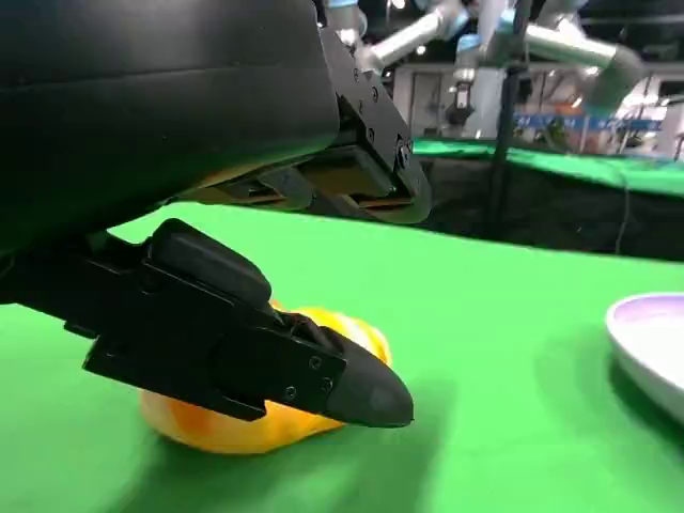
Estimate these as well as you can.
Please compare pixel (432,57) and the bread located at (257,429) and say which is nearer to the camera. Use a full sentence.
Between the bread located at (257,429) and pixel (432,57), the nearer to the camera turns out to be the bread located at (257,429).

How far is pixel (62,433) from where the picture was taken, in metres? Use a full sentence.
Seen from the camera, pixel (62,433) lies at a depth of 0.166 metres.

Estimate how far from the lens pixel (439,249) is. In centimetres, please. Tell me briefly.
From the lens, pixel (439,249) is about 48.7 centimetres away.

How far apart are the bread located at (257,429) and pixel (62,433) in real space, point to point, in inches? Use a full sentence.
The bread located at (257,429) and pixel (62,433) sit about 3.3 inches from each other.

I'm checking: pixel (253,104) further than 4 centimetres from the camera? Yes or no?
Yes.

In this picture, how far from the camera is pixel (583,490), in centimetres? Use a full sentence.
The estimated depth of pixel (583,490) from the camera is 14.7 centimetres.

